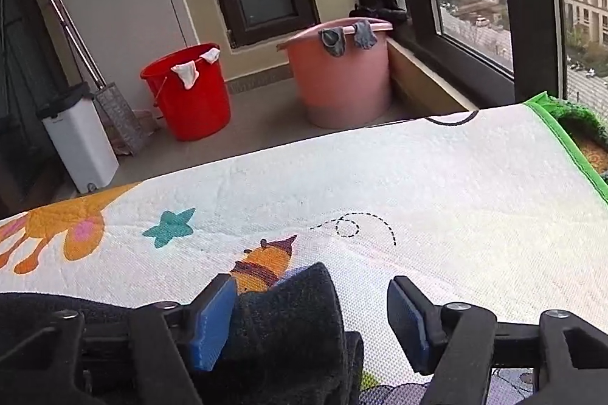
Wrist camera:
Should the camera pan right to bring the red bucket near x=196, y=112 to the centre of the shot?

no

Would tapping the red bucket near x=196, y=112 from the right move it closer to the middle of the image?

no

